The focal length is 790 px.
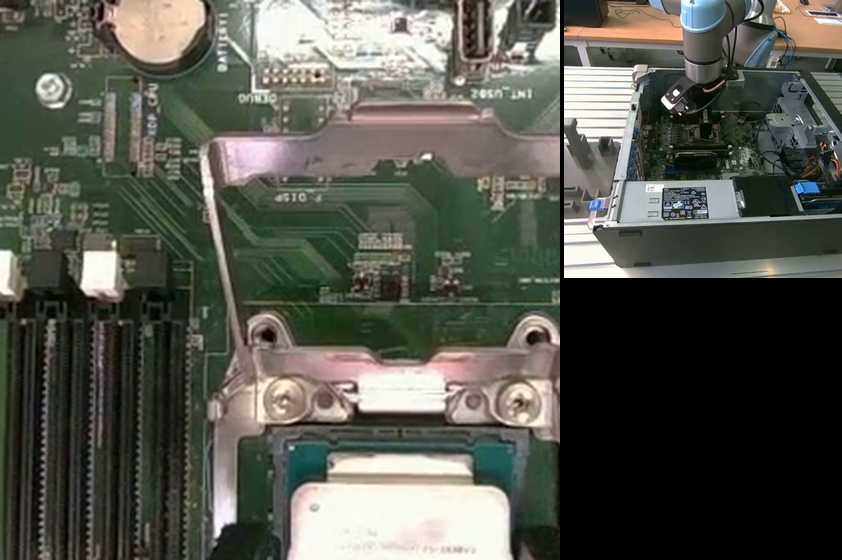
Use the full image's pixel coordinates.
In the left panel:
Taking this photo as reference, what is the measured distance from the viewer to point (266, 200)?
0.546 feet

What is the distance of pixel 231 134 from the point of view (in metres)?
0.13

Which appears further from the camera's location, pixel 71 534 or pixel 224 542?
pixel 71 534

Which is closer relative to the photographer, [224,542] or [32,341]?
[224,542]

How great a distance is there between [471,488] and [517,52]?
0.09 m

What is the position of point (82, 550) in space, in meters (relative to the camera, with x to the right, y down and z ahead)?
(-0.040, 0.055, 0.167)

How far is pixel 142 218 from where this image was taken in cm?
16.9

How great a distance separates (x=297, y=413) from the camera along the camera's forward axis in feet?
0.52

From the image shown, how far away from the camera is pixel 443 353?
0.517 ft

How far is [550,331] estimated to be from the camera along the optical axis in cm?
15.9

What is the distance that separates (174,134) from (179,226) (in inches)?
0.77

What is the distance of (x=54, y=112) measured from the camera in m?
0.17

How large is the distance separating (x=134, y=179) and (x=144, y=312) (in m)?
0.03

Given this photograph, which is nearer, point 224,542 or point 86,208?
point 224,542

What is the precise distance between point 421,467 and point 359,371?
0.073 ft

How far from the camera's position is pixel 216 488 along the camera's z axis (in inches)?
6.49

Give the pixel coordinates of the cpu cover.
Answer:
(417, 144)

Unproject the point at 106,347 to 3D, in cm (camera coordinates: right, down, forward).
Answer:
(-3.5, 1.4, 16.6)
